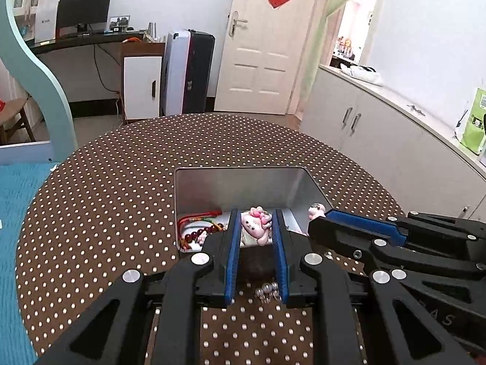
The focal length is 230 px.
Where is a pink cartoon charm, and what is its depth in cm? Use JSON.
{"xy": [256, 221], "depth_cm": 13.0}
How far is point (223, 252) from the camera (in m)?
0.084
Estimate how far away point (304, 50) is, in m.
2.144
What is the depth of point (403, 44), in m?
1.119
